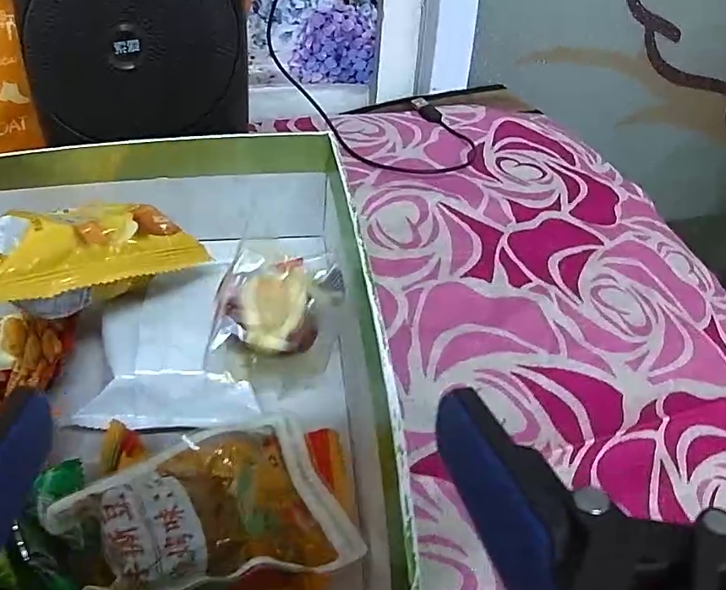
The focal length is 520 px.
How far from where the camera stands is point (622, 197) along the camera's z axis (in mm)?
363

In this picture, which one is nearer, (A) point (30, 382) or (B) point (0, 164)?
(A) point (30, 382)

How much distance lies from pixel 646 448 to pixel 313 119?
0.334 m

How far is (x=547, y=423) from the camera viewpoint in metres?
0.227

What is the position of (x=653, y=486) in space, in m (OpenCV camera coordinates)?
(0.140, 0.089, 0.204)

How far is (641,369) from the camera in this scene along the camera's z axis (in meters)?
0.249

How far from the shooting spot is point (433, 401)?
9.06 inches

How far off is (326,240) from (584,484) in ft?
0.585

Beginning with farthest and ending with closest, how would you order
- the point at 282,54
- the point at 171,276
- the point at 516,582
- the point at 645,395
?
the point at 282,54 > the point at 645,395 > the point at 171,276 > the point at 516,582

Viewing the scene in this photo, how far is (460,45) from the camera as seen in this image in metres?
0.407

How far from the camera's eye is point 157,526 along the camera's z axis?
125mm

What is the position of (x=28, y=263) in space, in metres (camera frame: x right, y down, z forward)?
(-0.114, -0.010, 0.152)

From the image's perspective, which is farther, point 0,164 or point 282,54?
point 282,54

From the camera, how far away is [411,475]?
205 mm

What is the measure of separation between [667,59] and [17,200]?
2.183 feet

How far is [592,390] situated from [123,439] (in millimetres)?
212

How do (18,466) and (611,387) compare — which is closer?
(18,466)

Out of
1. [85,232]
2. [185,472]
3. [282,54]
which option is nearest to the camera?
[185,472]

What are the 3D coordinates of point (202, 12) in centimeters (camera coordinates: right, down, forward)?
(-7.4, -14.1, 22.3)

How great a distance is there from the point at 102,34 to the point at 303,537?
245 millimetres

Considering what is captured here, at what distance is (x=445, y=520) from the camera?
7.65 inches

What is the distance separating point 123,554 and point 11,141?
0.330 meters

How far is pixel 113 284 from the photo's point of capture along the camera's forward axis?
0.187 metres
